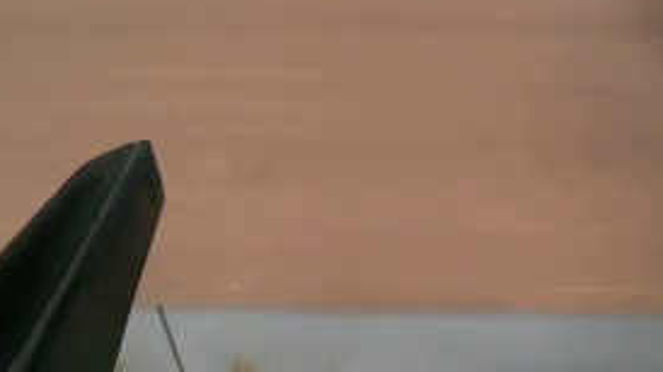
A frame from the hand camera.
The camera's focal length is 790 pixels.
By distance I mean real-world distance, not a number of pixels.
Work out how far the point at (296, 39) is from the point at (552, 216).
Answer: Looks like 24.1 centimetres.
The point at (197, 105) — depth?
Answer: About 51.9 centimetres.
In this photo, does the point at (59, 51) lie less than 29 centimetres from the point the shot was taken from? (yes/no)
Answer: No
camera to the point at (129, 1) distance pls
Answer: I'd estimate 62.6 centimetres.
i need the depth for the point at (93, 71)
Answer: 55.5 centimetres, roughly.
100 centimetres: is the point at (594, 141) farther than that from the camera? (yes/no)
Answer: No
